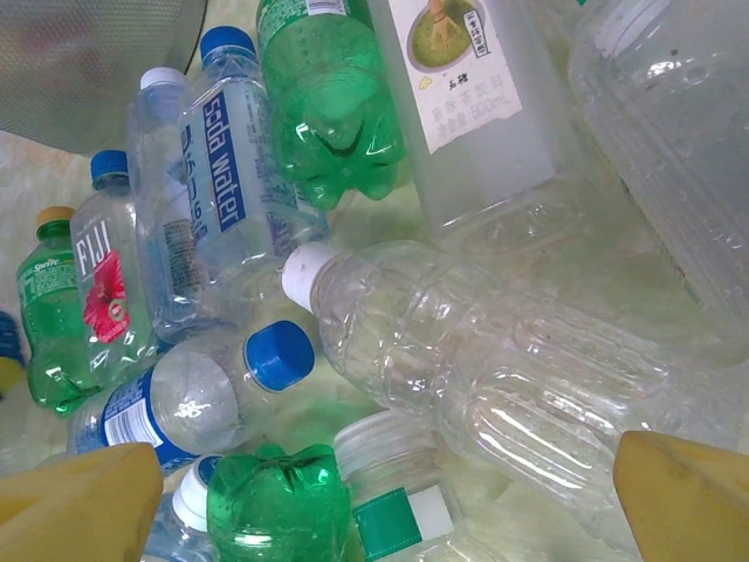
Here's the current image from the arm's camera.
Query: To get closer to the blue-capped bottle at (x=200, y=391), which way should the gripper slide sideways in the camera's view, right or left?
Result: left
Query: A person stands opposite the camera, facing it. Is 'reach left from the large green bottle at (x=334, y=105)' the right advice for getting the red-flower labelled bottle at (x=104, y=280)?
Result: no
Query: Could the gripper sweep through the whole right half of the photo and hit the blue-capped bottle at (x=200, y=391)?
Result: no
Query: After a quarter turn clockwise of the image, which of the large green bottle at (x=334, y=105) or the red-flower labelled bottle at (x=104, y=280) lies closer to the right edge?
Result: the large green bottle
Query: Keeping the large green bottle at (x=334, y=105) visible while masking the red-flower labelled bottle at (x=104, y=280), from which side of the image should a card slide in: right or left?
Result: left
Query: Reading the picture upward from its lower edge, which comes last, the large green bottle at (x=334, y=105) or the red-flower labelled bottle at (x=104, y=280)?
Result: the large green bottle
